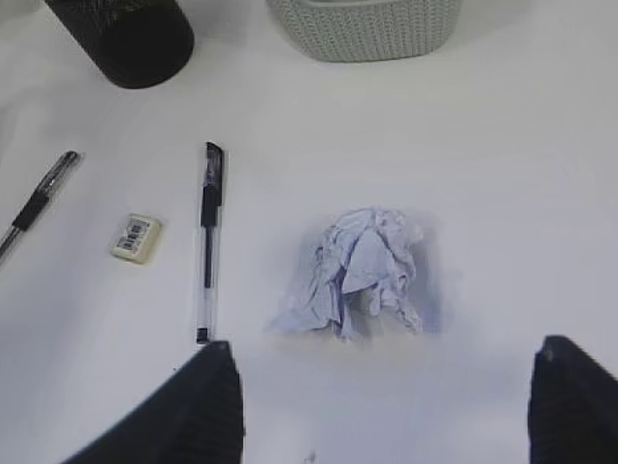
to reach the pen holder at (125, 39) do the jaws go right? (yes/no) no
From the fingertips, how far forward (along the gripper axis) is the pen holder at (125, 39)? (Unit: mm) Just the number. 393
